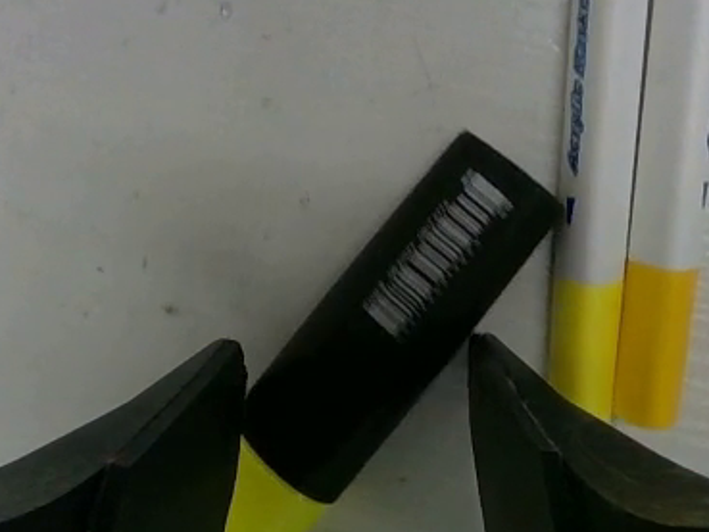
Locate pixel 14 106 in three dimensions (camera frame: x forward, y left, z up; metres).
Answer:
(0.163, 0.072, 0.034)

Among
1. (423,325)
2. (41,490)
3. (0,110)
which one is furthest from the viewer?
(0,110)

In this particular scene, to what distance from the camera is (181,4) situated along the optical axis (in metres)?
0.151

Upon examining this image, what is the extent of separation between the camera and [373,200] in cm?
15.0

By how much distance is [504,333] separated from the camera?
0.149 meters

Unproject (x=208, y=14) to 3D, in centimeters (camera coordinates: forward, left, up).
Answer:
(15.0, 2.9, 5.0)

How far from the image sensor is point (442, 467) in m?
0.157

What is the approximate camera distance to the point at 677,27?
0.130m

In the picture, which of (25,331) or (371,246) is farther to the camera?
(25,331)

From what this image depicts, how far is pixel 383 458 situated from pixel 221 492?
0.147 feet

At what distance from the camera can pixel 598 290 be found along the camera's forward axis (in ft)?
0.444

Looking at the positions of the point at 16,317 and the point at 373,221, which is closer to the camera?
the point at 373,221

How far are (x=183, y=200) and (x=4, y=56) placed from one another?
0.049m

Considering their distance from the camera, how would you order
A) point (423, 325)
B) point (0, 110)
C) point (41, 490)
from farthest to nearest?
point (0, 110), point (423, 325), point (41, 490)

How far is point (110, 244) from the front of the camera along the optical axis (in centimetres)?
16.4

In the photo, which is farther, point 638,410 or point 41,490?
point 638,410

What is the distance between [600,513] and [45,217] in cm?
13.8

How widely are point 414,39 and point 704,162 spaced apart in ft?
0.189

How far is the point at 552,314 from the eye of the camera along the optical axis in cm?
14.3

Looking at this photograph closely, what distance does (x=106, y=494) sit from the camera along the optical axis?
79 millimetres

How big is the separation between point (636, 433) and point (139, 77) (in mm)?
123

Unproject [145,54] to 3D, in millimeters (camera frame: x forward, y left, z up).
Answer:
(155, 42, 43)

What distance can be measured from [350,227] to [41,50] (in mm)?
75
